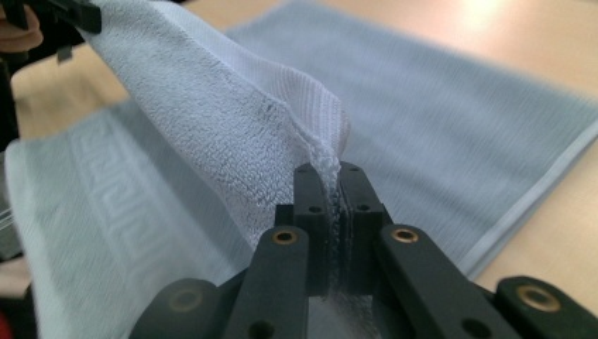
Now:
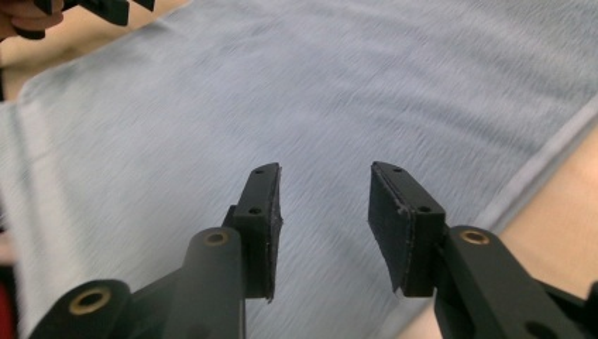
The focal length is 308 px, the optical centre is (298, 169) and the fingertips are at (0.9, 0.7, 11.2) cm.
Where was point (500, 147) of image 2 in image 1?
[464, 219]
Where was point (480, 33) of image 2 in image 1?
[453, 108]
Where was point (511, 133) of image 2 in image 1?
[473, 206]
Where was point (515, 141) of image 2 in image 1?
[476, 215]
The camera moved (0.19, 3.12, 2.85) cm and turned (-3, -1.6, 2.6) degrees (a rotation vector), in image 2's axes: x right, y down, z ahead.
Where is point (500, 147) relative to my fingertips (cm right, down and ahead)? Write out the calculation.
In image 1: (464, 219)
Lens distortion: small
Corrected for the turn = (464, 219) rotated by (3, 1.6, -2.6) degrees = (476, 195)
Parallax in y = 195 - 147 = 48 px
Pixels from centre = 195 - 169 = 26 px
Depth = (focal length × move down - pixels from centre × move ahead) / parallax = (308 × 3.12 - 26 × 2.85) / 48 = (960.96 - 74.1) / 48 = 886.86 / 48 = 18.5 cm
Right of the camera ≈ 12.3 cm
Down from the camera ≈ -1.3 cm
From the fingertips = (right, down, depth) - fingertips = (12.3, -1.3, 18.5) - (0.9, 0.7, 11.2) = (11.4, -2.0, 7.3) cm
Between the fingers? no
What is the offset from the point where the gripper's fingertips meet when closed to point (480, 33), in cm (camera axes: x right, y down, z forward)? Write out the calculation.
In image 1: (453, 108)
Lens distortion: small
Corrected for the turn = (453, 108) rotated by (3, 1.6, -2.6) degrees = (463, 83)
Parallax in y = 83 - 33 = 50 px
Pixels from centre = 83 - 169 = -86 px
Depth = (focal length × move down - pixels from centre × move ahead) / parallax = (308 × 3.12 - (-86) × 2.85) / 50 = (960.96 - (-245.1)) / 50 = 1206.06 / 50 = 24.1 cm
Right of the camera ≈ 14.4 cm
Down from the camera ≈ -10.8 cm
From the fingertips = (right, down, depth) - fingertips = (14.4, -10.8, 24.1) - (0.9, 0.7, 11.2) = (13.5, -11.5, 12.9) cm
Between the fingers? no
